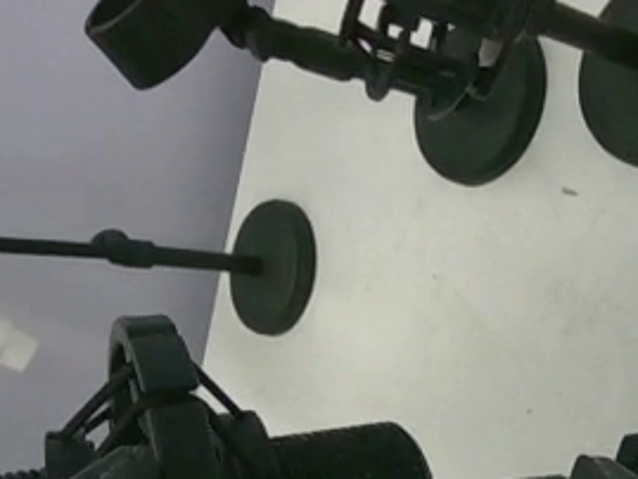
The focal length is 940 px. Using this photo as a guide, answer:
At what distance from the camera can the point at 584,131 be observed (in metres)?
0.549

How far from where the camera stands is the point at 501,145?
1.920ft

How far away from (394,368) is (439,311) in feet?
0.201

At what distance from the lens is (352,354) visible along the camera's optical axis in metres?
0.706

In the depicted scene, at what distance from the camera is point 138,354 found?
176mm

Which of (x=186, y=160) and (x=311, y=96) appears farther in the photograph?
(x=186, y=160)

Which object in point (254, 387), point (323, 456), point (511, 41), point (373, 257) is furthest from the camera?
point (254, 387)

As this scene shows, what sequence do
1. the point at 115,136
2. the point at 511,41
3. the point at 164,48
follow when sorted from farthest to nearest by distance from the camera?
the point at 115,136 → the point at 164,48 → the point at 511,41

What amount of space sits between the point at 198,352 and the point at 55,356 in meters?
0.140

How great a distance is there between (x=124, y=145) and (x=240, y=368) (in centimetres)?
22.8

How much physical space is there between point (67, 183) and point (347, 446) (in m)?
0.698

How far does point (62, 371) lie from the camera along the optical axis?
2.894 feet

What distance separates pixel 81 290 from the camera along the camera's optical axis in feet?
2.882

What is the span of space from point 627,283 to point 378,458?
34.6cm

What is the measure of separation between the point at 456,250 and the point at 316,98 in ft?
0.741

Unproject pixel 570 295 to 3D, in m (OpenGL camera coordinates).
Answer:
(0.147, -0.033, -0.539)

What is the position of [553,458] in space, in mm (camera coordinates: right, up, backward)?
(138, -128, -531)

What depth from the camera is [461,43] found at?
340 millimetres

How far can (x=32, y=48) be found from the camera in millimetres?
819

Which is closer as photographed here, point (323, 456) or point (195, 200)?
point (323, 456)

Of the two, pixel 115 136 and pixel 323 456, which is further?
pixel 115 136

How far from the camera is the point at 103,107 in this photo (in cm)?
85.9

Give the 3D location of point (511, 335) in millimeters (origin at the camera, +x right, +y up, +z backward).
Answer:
(120, -60, -574)
